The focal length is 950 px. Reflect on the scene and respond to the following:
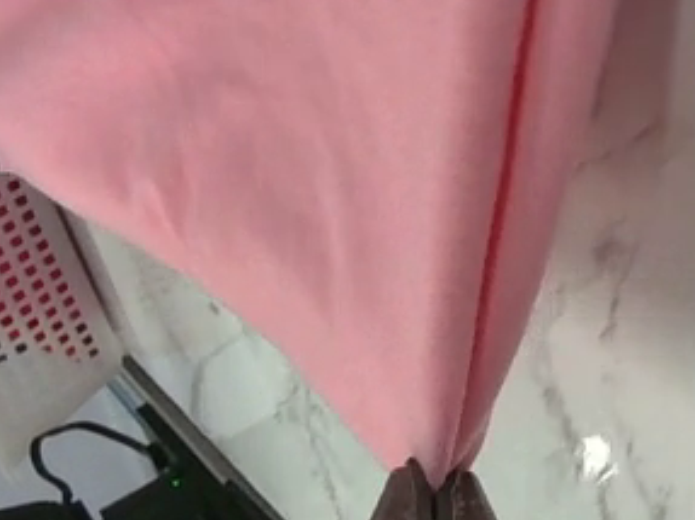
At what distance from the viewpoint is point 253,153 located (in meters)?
0.199

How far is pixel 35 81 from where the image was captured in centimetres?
24.6

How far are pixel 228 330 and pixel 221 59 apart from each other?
0.221m

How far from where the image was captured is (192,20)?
21.0cm

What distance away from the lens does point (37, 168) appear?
247 mm

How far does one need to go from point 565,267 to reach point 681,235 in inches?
1.30

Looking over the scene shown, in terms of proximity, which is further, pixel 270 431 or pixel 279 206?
pixel 270 431

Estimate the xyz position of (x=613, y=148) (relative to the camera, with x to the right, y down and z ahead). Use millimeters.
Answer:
(42, -18, 148)

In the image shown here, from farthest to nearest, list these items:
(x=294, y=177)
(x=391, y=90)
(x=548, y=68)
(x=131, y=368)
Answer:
(x=131, y=368) → (x=294, y=177) → (x=391, y=90) → (x=548, y=68)

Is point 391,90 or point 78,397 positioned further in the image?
point 78,397

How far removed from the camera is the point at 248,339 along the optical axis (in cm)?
39.0

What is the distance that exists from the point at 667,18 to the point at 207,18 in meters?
0.107

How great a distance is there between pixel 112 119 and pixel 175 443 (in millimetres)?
450

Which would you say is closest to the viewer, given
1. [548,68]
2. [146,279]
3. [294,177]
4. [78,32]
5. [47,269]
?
[548,68]

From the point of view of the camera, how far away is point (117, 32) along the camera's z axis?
0.228 meters

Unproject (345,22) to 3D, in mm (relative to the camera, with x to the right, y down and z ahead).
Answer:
(0, -41, 171)

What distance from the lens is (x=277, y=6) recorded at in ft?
0.615

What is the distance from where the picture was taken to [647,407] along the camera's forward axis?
0.553 feet

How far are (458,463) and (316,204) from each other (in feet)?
0.210

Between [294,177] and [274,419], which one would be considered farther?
[274,419]

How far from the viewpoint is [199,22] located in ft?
0.682

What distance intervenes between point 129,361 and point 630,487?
1.765ft

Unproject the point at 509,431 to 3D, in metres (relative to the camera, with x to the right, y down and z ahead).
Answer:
(0.039, 0.041, 0.222)
